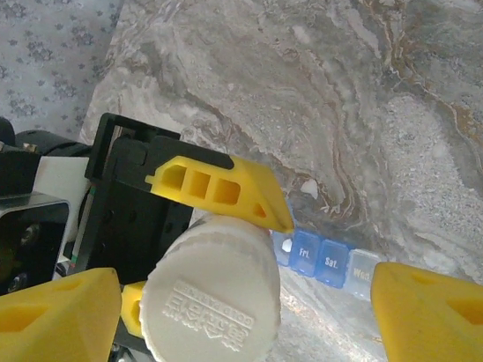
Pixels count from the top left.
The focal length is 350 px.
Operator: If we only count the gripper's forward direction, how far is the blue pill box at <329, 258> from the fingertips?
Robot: 17.6 cm.
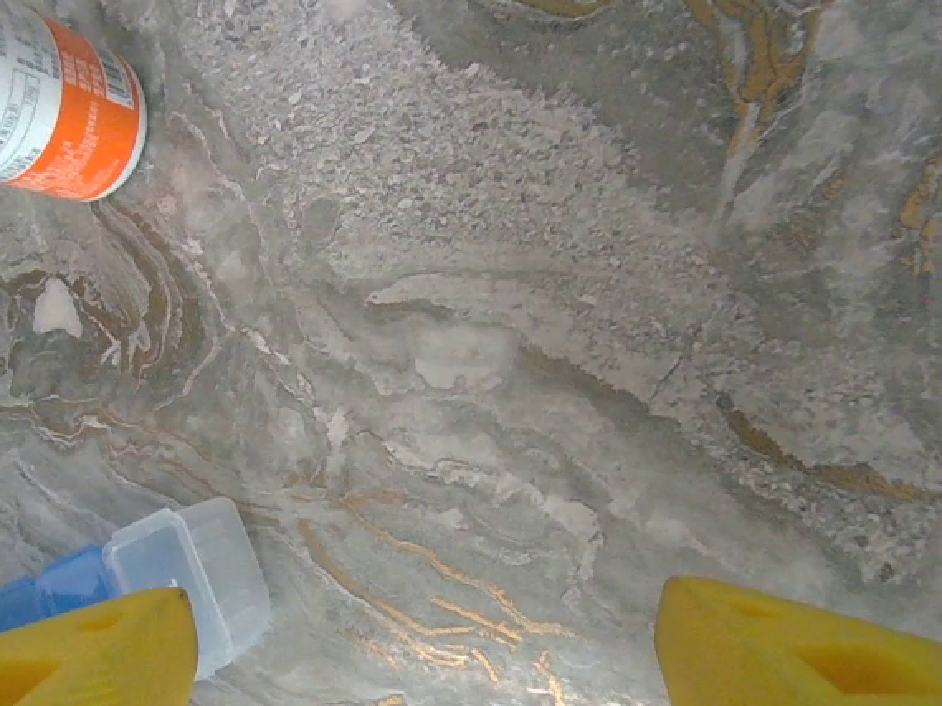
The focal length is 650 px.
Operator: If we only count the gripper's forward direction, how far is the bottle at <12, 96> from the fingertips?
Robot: 8.8 cm.
